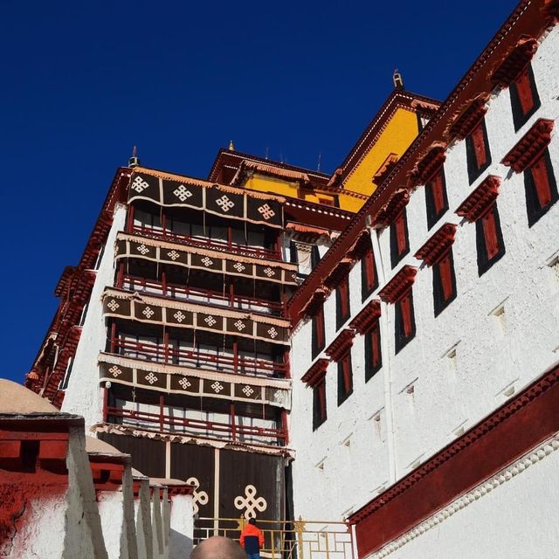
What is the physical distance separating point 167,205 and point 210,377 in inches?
234

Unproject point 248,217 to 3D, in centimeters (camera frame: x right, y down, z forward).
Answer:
(-103, -207, 2914)

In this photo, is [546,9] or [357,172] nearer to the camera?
[546,9]

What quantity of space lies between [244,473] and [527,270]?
1124 centimetres

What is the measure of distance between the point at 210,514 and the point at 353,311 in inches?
259

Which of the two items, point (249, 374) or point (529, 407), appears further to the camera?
point (249, 374)

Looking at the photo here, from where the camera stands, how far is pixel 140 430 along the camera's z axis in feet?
77.5

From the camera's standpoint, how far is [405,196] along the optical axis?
2161 cm

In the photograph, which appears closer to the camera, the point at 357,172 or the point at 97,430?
the point at 97,430

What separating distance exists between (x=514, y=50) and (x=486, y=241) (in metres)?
3.99

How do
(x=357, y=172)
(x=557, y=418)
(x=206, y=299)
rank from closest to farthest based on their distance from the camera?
(x=557, y=418) < (x=206, y=299) < (x=357, y=172)

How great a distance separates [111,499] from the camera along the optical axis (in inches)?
354

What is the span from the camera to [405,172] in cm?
2194

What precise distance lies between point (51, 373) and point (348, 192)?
13791 mm

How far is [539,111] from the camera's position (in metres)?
17.1

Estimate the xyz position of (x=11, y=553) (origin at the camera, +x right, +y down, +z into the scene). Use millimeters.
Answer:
(-1808, 1849, 5945)

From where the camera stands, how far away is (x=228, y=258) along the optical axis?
27875 mm

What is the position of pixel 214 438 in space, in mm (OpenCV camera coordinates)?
(-1800, 4408, 24344)

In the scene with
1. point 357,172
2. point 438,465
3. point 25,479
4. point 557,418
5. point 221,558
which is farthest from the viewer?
point 357,172

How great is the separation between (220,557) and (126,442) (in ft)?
64.4

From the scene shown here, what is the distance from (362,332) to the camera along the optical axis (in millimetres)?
22641

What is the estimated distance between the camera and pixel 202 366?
86.8 feet

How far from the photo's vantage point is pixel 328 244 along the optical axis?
101 ft
